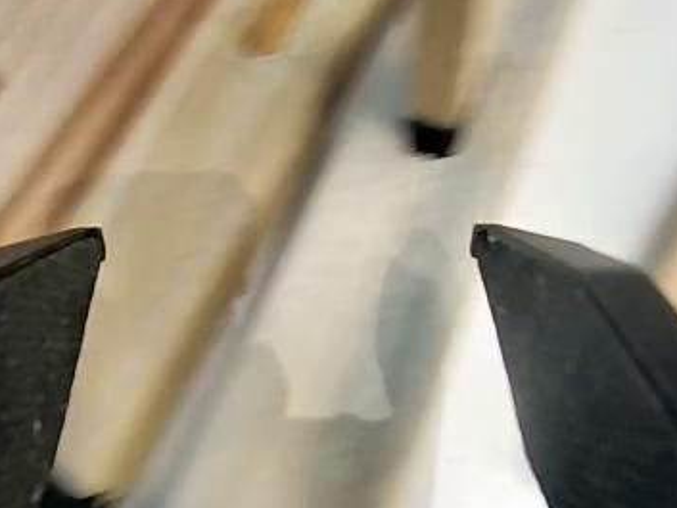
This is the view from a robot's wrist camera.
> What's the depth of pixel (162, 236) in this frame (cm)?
11.4 centimetres
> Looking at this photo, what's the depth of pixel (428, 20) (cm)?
9.5 centimetres
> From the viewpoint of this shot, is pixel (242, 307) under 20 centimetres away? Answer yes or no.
yes
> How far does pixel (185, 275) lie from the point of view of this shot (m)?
0.112 metres
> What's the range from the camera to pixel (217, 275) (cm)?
11.2 centimetres
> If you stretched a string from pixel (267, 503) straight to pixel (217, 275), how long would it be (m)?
0.041 metres
